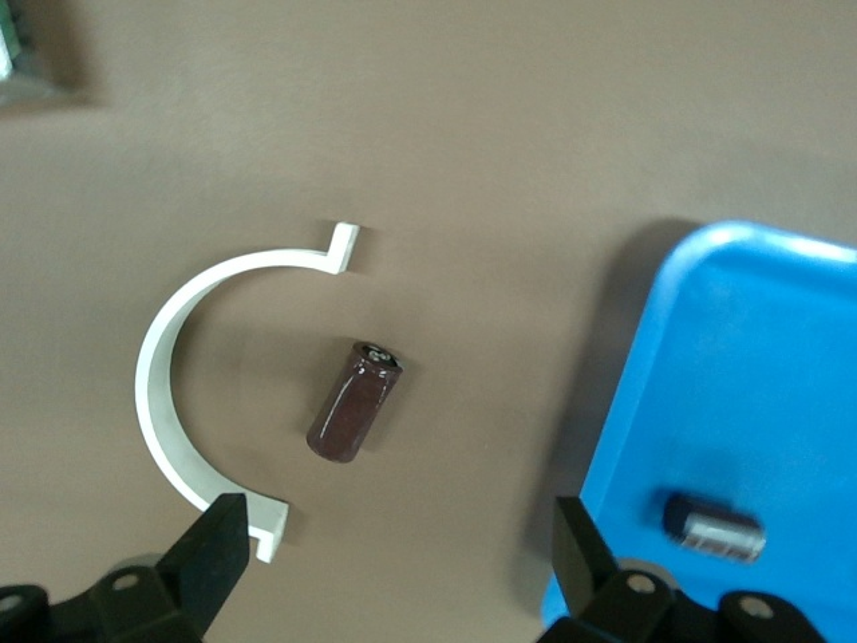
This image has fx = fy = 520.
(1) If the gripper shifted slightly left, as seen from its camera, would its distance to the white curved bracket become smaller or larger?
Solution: Smaller
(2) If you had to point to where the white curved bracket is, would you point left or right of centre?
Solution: Left
